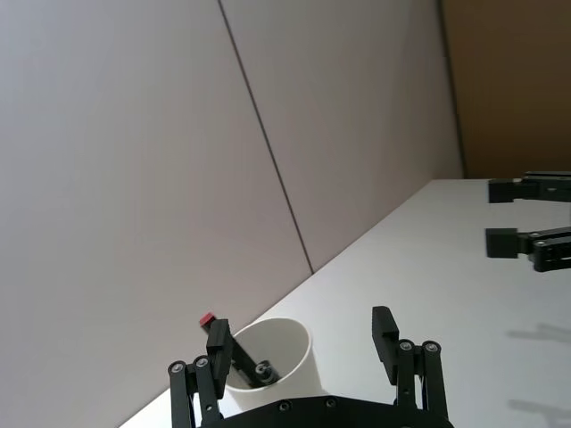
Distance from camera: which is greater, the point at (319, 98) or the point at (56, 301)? the point at (319, 98)
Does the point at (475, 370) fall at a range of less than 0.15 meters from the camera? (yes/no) no
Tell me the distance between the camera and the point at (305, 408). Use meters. 0.128 meters
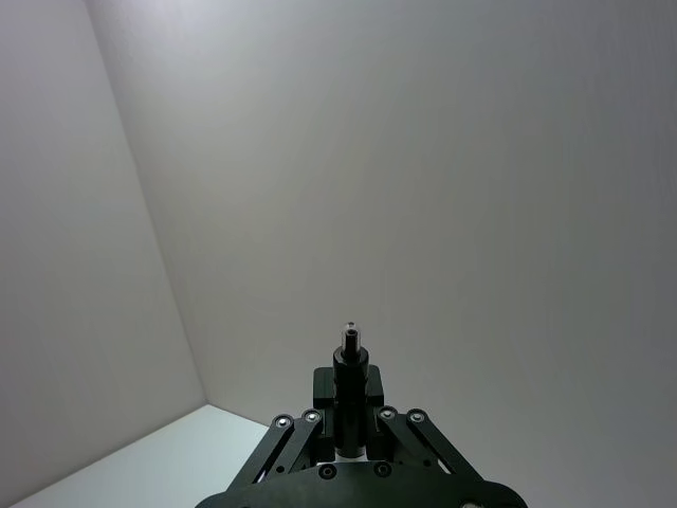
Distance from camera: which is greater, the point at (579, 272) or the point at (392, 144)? the point at (392, 144)
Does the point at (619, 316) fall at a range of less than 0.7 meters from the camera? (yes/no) yes
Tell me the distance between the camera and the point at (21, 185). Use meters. 0.719 meters
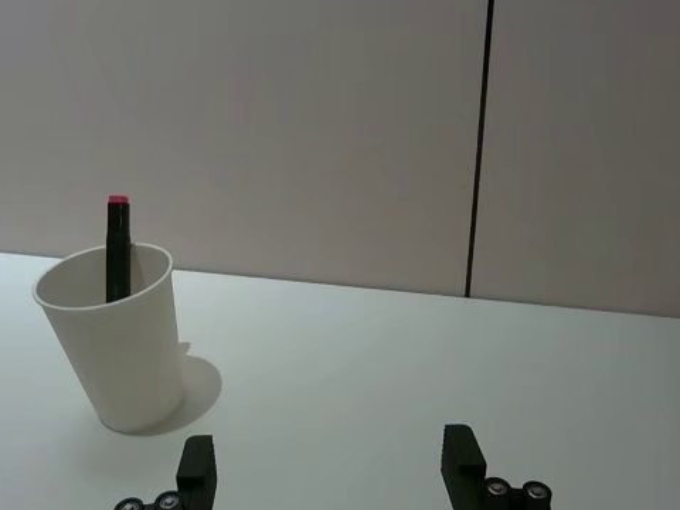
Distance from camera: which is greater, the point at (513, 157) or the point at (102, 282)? the point at (513, 157)
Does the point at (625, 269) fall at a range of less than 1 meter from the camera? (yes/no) yes
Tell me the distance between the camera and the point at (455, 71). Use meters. 0.445 meters
